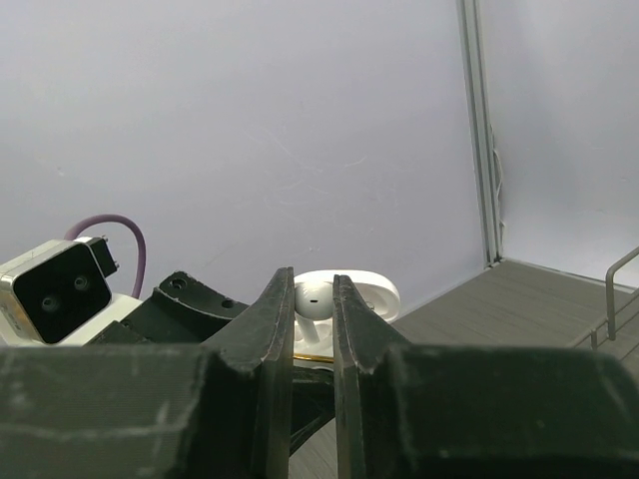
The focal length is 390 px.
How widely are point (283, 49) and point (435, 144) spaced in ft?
1.152

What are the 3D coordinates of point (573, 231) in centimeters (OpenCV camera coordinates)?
(47.6, -1.5, 73.1)

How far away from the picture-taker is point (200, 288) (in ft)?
0.709

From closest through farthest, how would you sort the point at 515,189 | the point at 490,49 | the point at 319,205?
the point at 319,205
the point at 490,49
the point at 515,189

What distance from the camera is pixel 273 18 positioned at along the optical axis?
0.590m

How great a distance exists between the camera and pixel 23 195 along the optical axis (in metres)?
0.495

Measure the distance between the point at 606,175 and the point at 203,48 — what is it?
2.199 ft

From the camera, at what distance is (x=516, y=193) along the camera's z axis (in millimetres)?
819

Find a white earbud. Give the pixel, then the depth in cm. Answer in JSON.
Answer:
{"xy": [314, 297], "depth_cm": 15.0}

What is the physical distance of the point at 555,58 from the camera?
25.55 inches

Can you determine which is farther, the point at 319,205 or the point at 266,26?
the point at 319,205

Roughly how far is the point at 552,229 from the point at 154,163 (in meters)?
0.736

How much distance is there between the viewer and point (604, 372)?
32 mm

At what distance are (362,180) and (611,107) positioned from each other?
40.5cm

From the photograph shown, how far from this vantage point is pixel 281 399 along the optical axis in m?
0.082

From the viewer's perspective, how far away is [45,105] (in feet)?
1.598

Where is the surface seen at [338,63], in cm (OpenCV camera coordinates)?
(3.0, -29.4, 65.2)

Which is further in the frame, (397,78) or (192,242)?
(397,78)
